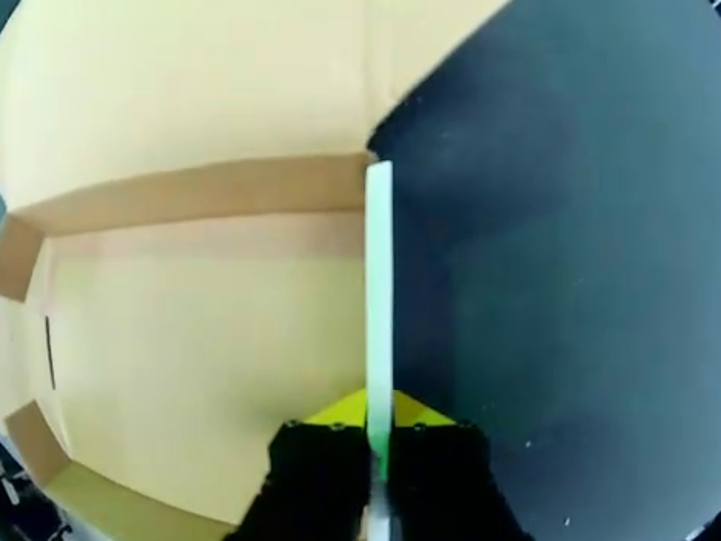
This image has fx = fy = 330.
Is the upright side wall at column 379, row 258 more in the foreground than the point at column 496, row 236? Yes
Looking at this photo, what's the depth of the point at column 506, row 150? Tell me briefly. 11.1 cm.
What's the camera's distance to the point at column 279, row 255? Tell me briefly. The camera is 11.1 cm from the point at column 279, row 255.
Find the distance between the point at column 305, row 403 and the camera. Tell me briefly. It's 10.8 cm away.
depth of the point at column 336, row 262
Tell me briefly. Close to 11.0 cm.
